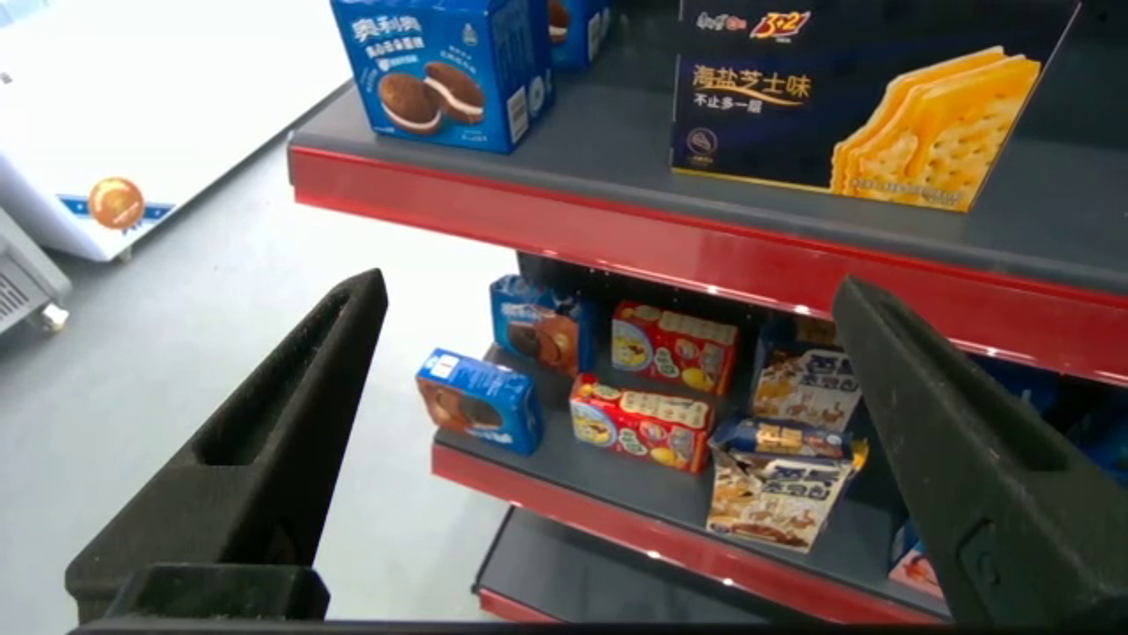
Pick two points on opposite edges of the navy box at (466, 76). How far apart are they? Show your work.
Actual size ≈ 12.3 cm
Edges: (355, 76), (550, 76)
Size in the image = 550 - 355 = 195 px
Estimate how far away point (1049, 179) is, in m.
0.314
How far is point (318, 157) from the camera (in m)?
0.378
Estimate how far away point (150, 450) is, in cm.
120.8
